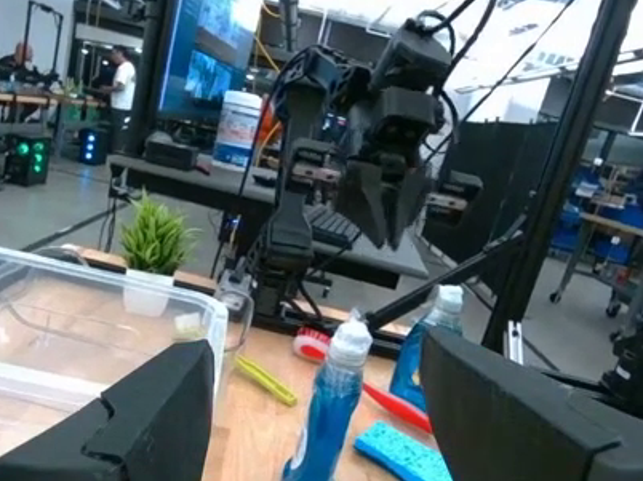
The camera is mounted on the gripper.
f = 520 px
### Along the approach direction, how far must the gripper still advance to reach the bottle near (307, 477)? Report lengths in cm. Format: JSON
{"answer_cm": 22.8}

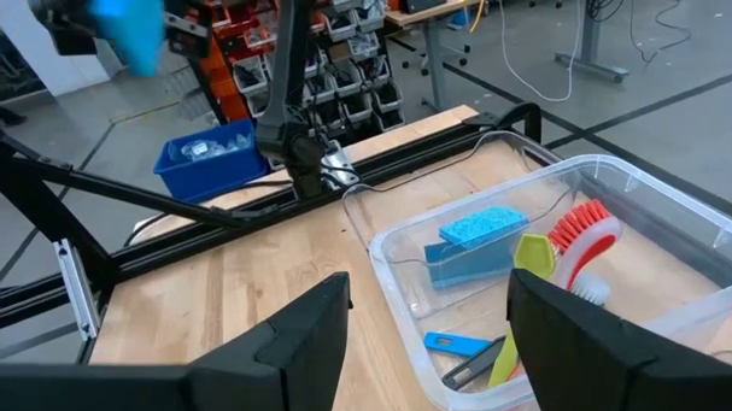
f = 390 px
### Along the approach direction, how far must the gripper still advance to reach the light-blue sponge near (495, 222)? Report lengths in cm. Format: JSON
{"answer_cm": 27.2}

